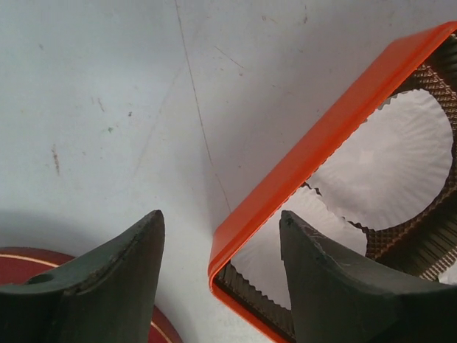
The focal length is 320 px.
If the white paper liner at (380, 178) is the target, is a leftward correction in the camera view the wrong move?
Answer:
yes
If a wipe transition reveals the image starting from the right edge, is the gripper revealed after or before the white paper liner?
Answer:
after
